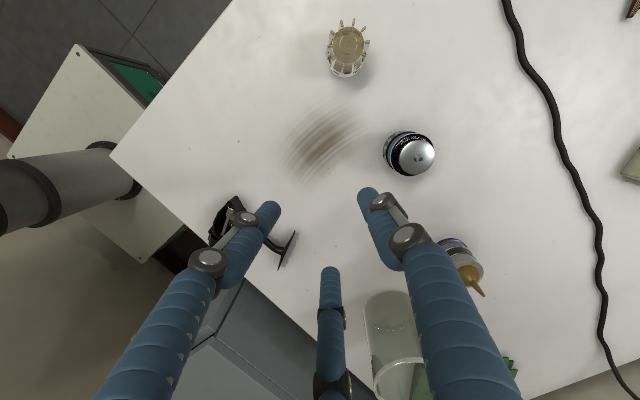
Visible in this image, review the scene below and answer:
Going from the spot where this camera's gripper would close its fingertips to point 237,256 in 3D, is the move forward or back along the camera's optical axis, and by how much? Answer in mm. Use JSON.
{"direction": "back", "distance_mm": 63}

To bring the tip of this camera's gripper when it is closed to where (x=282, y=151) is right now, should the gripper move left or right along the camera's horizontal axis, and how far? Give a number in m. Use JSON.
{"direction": "left", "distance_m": 0.047}

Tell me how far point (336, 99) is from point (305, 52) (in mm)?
57

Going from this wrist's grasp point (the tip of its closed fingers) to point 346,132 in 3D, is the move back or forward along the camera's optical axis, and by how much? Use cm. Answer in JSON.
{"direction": "forward", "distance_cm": 10.2}

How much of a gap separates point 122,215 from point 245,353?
774 mm

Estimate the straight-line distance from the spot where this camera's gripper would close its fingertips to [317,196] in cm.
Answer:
13.5

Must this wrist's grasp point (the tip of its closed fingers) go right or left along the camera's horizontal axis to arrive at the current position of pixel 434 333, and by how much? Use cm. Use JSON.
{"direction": "right", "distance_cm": 2.4}

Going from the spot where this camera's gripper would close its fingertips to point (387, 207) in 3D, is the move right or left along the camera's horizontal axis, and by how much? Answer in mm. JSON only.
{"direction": "right", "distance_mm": 34}

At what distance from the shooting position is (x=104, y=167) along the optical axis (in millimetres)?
646

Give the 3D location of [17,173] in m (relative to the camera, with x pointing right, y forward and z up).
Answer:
(-0.648, 0.489, 0.057)

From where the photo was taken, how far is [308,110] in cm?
26.2

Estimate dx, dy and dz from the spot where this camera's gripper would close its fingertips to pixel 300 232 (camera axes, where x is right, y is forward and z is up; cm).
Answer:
(-2.9, 15.1, -1.9)

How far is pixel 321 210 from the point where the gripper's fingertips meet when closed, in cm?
13.9

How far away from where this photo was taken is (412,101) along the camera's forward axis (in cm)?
25.3

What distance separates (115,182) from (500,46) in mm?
906

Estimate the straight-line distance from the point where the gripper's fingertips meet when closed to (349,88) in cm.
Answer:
17.5

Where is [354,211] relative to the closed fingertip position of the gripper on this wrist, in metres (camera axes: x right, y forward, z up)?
(0.044, 0.136, 0.011)

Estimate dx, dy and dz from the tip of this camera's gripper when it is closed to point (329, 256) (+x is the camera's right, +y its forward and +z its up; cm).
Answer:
(1.2, 16.2, -5.5)

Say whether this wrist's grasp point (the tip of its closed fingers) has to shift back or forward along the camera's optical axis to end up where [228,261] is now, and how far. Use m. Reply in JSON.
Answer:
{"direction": "back", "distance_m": 0.069}

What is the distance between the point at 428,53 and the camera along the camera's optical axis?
0.776ft
